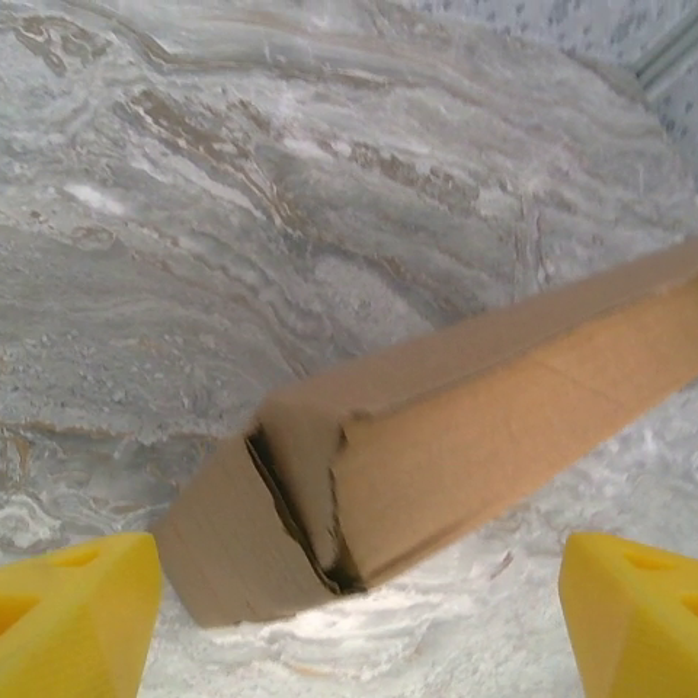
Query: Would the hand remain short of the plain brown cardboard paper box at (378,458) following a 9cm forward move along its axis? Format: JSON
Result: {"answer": false}
